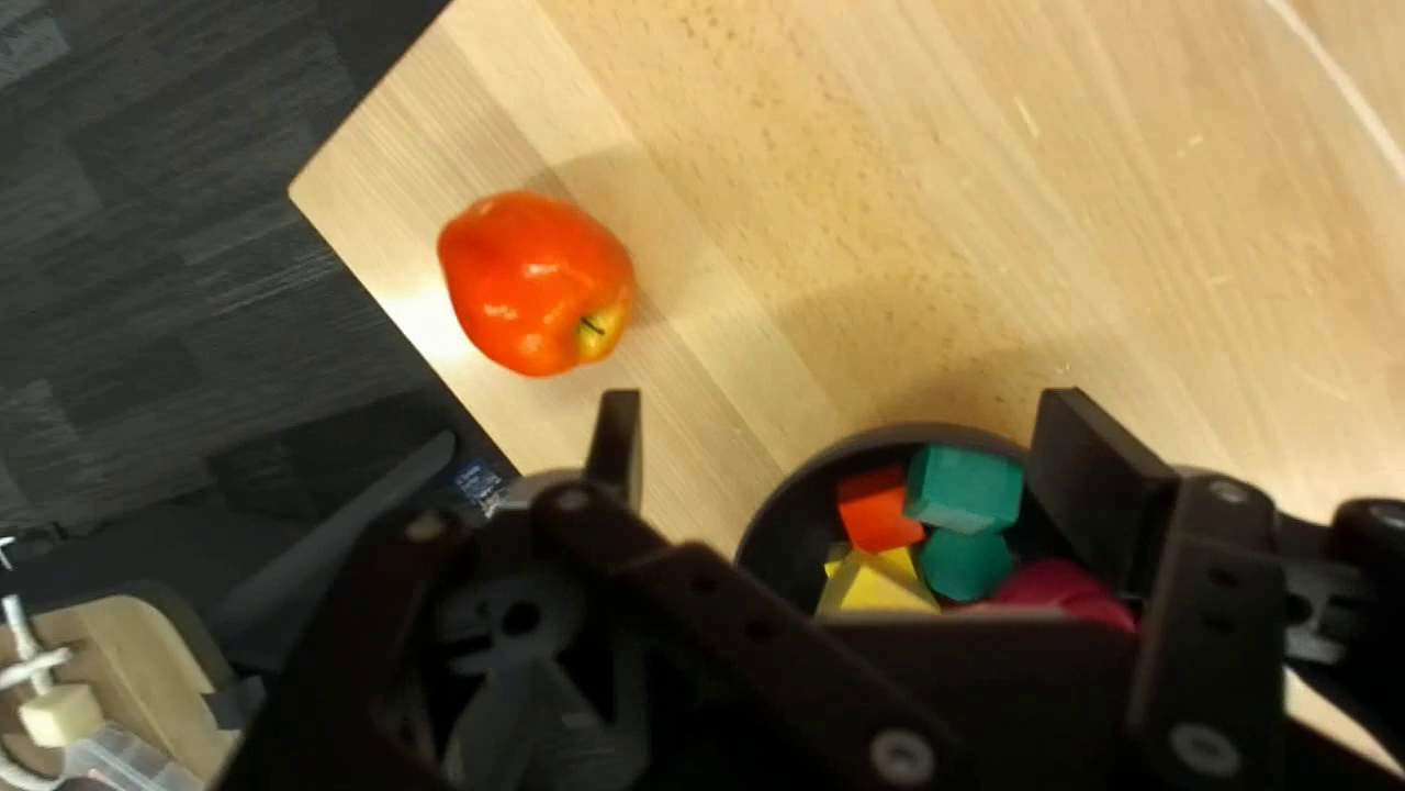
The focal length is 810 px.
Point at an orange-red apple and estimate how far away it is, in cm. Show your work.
Position in the image: (539, 283)
Endpoints: (511, 192), (570, 369)
Apparent size = sqrt((570 - 511)^2 + (369 - 192)^2) = 187 px
Real size ≈ 7.8 cm
Distance from the camera = focal length * real size / apparent size = 810 * 7.8 / 187 = 33.8 cm
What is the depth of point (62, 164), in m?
1.474
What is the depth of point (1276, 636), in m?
0.083
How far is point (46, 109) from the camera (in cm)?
144.0
